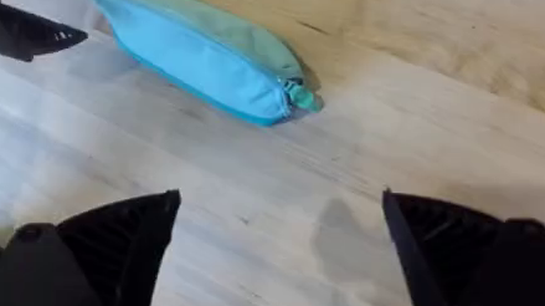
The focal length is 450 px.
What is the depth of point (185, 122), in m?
0.500
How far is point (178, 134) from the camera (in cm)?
50.1
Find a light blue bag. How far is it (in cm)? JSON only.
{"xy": [212, 51], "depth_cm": 40.5}
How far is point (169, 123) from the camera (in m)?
0.505
